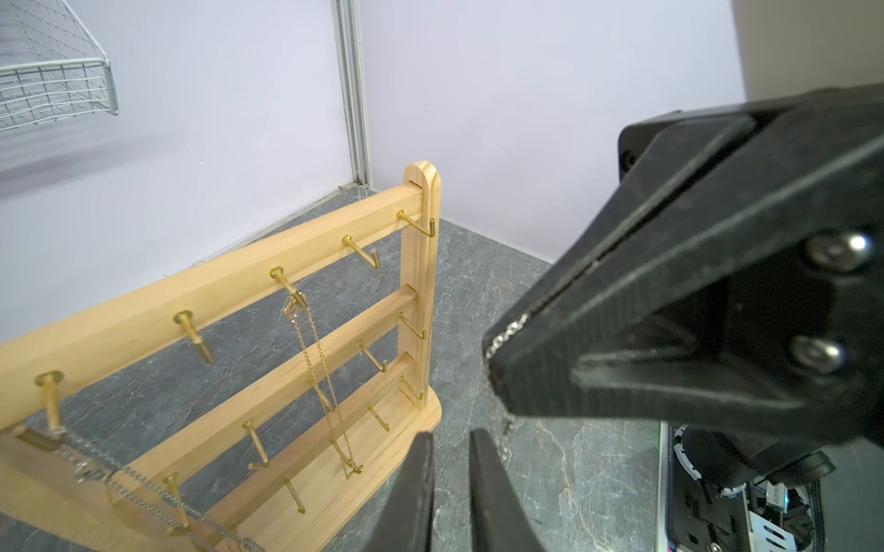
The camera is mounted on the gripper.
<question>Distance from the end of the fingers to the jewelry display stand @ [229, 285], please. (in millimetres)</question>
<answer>123</answer>
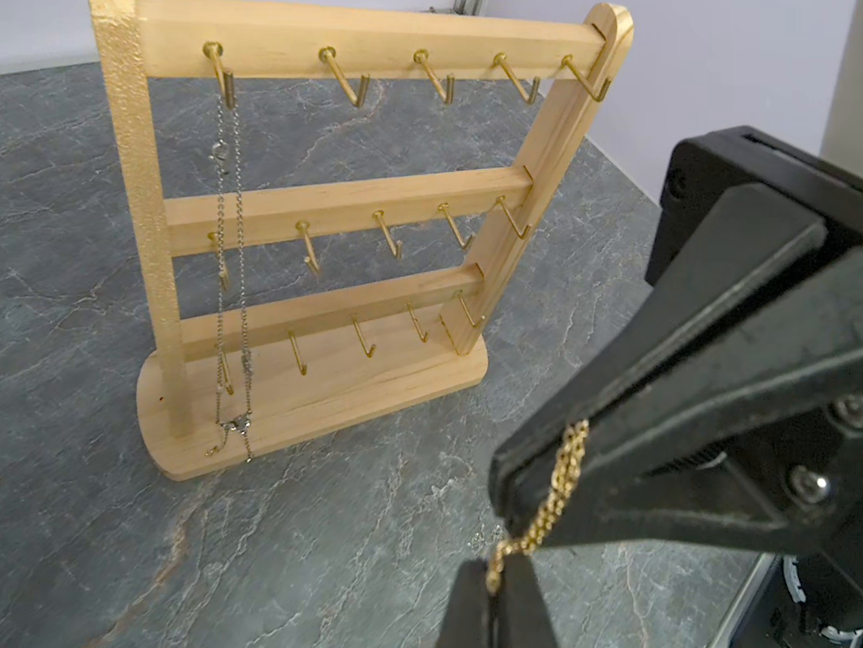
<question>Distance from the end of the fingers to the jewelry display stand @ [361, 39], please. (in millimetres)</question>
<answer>187</answer>
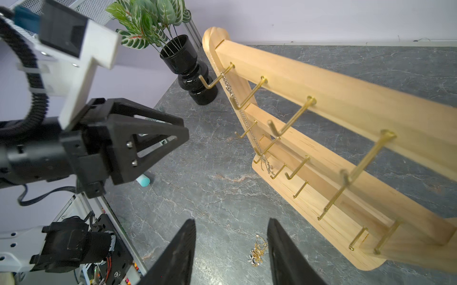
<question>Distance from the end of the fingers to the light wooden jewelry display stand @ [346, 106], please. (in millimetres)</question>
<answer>91</answer>
